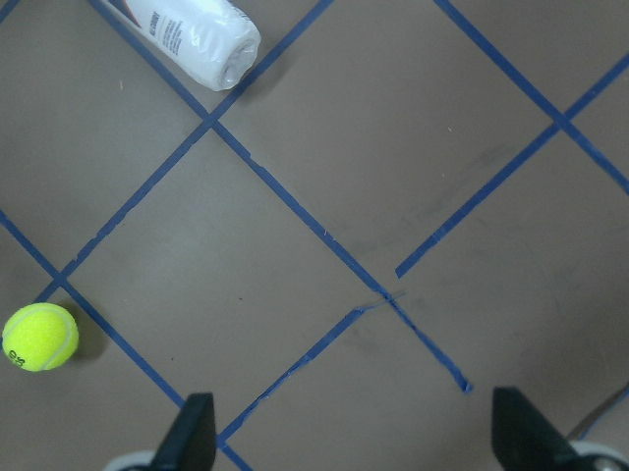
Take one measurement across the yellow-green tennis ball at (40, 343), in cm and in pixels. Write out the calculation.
Physical span: about 6.6 cm
Edges: (40, 303), (40, 371)
Apparent span = 371 - 303 = 68 px
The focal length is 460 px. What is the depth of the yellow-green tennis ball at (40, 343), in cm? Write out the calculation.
Depth = focal length * physical span / apparent span = 460 * 6.6 / 68 = 44.6 cm
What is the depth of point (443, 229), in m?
0.451
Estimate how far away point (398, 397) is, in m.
0.467
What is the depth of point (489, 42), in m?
0.434
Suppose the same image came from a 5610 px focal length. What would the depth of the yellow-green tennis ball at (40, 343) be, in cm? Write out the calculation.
Depth = focal length * physical span / apparent span = 5610 * 6.6 / 68 = 544.5 cm
